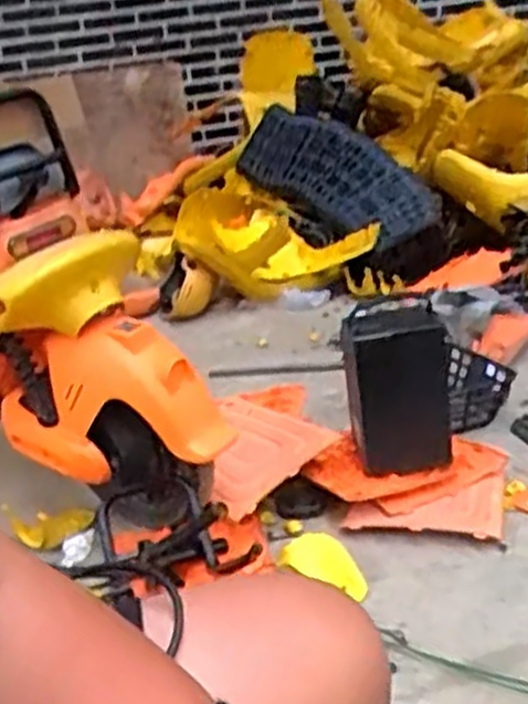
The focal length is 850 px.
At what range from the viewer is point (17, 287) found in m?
1.399

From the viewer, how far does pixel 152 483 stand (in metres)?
1.446

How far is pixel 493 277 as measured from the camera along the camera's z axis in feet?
8.871

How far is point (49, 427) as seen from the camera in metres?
1.465

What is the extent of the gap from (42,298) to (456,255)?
167.8cm

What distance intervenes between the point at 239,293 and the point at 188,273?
7.88 inches

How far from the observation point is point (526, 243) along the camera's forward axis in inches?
110.37

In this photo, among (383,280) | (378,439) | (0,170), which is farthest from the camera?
(383,280)

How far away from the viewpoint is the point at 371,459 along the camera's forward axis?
1.584m

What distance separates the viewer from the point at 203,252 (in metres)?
2.674

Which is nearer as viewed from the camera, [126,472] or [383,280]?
[126,472]

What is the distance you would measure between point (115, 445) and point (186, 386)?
18.5 centimetres

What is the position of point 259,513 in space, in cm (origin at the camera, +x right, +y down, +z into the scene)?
(-0.9, 29.9, 155.9)

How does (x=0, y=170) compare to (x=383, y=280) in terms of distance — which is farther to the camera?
(x=383, y=280)

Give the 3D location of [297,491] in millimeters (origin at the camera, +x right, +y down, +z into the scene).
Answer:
(63, 259, 1570)

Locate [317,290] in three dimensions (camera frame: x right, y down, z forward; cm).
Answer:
(17.3, -19.9, 278.8)

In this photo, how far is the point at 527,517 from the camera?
146.3 cm

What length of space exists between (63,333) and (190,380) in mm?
240

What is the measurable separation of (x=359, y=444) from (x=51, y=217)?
69.0 cm

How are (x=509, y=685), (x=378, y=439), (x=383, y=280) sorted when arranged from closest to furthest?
1. (x=509, y=685)
2. (x=378, y=439)
3. (x=383, y=280)

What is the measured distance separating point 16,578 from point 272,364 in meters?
2.068

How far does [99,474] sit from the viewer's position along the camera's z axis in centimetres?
145.6

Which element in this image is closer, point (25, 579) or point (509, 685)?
point (25, 579)
